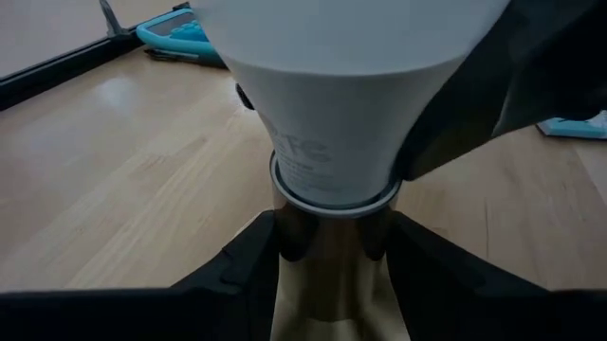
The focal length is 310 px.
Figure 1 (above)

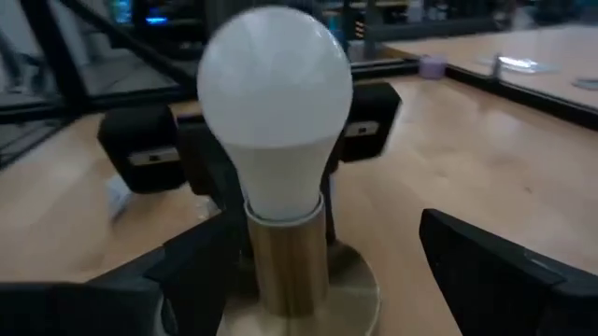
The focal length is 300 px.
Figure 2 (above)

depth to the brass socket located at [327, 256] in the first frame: 93 mm
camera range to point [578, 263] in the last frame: 195 mm
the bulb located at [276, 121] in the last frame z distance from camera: 99 mm
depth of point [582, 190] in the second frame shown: 261 mm
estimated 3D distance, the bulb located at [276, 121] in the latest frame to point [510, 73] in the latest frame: 676 mm
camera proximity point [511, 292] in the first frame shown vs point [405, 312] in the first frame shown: Point [511, 292] in the first frame shown
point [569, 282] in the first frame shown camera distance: 143 mm
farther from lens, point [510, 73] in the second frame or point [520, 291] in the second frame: Point [510, 73] in the second frame
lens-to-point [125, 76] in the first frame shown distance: 333 mm
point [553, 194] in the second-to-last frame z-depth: 185 mm
